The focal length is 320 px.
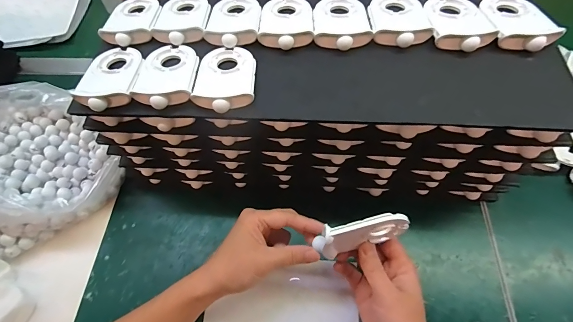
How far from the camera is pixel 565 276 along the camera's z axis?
39.3 cm

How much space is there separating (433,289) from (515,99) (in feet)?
0.726

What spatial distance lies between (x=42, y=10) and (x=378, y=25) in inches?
27.06

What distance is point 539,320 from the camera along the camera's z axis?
363 millimetres

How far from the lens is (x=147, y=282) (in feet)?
1.260

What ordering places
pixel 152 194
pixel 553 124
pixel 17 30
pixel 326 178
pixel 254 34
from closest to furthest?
1. pixel 553 124
2. pixel 254 34
3. pixel 326 178
4. pixel 152 194
5. pixel 17 30

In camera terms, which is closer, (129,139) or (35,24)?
(129,139)

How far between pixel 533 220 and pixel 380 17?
33.0 cm

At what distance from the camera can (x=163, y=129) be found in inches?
12.62

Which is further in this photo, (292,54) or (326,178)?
(326,178)

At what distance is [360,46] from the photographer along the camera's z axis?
34.9cm

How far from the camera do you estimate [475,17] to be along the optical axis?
350 millimetres

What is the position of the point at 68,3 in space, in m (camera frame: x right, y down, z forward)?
(-0.445, -0.321, 0.646)

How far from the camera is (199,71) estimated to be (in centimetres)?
32.3

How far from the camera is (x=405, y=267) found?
0.327 m

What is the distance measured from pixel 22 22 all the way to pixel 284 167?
641 mm

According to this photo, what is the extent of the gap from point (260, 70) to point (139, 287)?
0.295 m

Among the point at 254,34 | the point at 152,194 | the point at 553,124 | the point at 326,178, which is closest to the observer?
the point at 553,124

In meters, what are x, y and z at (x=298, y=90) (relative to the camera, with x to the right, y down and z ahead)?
(0.011, -0.068, 0.316)

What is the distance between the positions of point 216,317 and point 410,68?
343 mm

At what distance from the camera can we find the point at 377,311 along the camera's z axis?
312mm

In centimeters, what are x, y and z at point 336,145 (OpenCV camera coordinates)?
(5.1, -1.6, 34.1)
